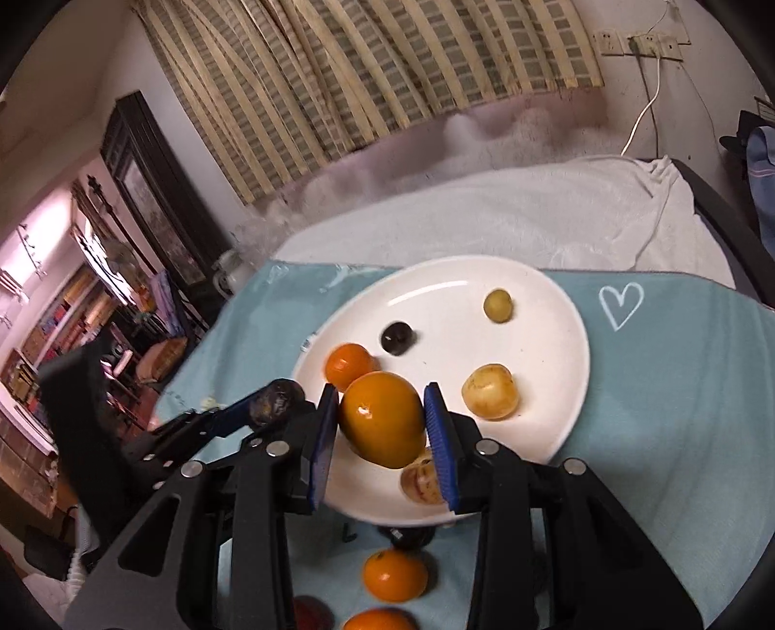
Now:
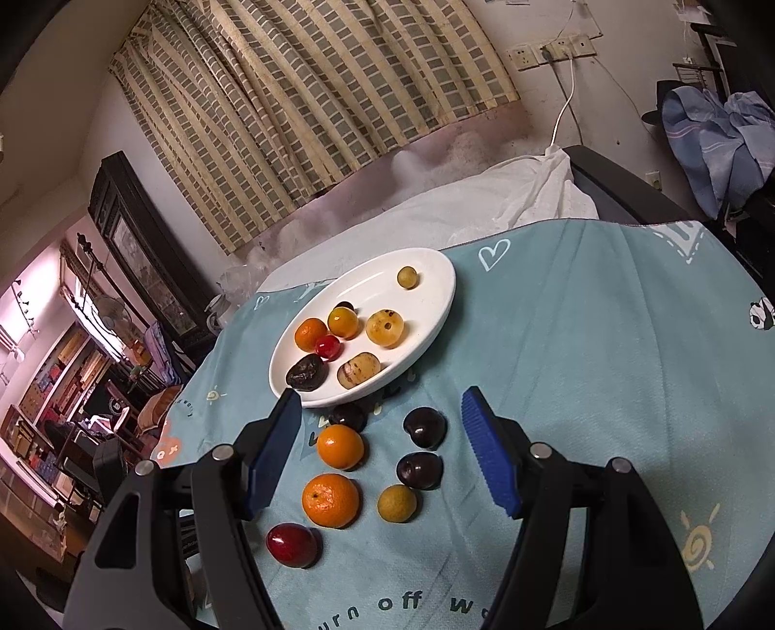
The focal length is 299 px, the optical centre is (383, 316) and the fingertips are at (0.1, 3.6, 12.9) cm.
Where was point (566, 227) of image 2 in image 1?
[715, 296]
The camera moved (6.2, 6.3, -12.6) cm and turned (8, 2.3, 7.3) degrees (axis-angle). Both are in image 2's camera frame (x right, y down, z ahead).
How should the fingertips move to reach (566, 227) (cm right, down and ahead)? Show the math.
In image 1: (715, 296)
Lens distortion: too large to triangulate
Depth by eye ≈ 26.2 cm
Right of the camera ≈ 19.2 cm
Down from the camera ≈ -9.4 cm
From the fingertips = (right, down, depth) - fingertips = (19.2, -9.4, 26.2) - (0.1, 3.6, 12.9) = (19.1, -13.0, 13.3) cm
Between the fingers? no
